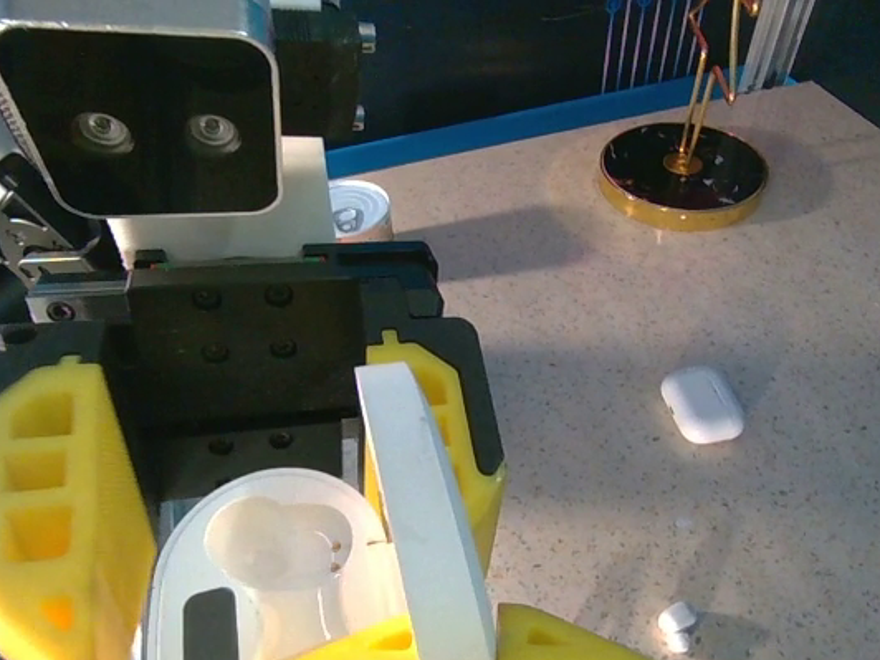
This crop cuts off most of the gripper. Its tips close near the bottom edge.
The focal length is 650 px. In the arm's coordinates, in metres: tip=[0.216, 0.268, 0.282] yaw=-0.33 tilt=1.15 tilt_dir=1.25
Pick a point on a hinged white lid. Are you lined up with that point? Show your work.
Hinged white lid: at (417, 497)
Where the gripper would land if lowered vertically: (470, 644)
Gap right in the image ≈ -0.006 m
Gap up in the image ≈ 0.008 m
Image right, in the arm's axes = (cos(yaw), sin(yaw)) = (cos(-0.33), sin(-0.33)) = (0.946, -0.324)
Image up, in the arm's axes = (-sin(yaw), cos(yaw)) = (0.324, 0.946)
Move = gap right * image right + gap up * image up = -0.006 * (0.946, -0.324) + 0.008 * (0.324, 0.946) = (-0.003, 0.010) m
Goal = tip + move = (0.216, 0.268) + (-0.003, 0.010) = (0.213, 0.278) m
Length of the move = sqrt((-0.003)^2 + 0.010^2) = 0.010 m
Lined up (within 0.02 m)? 0.010 < 0.02, so yes
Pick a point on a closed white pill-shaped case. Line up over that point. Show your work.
Closed white pill-shaped case: at (702, 404)
Where the gripper would land if lowered vertically: (470, 644)
Gap right in the image ≈ 0.154 m
Gap up in the image ≈ 0.243 m
Image right, in the arm's axes = (cos(yaw), sin(yaw)) = (cos(-0.33), sin(-0.33)) = (0.946, -0.324)
Image up, in the arm's axes = (-sin(yaw), cos(yaw)) = (0.324, 0.946)
Move = gap right * image right + gap up * image up = 0.154 * (0.946, -0.324) + 0.243 * (0.324, 0.946) = (0.224, 0.180) m
Goal = tip + move = (0.216, 0.268) + (0.224, 0.180) = (0.440, 0.448) m
Length of the move = sqrt(0.224^2 + 0.180^2) = 0.287 m
Lined up already (within 0.02 m)? 0.287 >= 0.02, so no
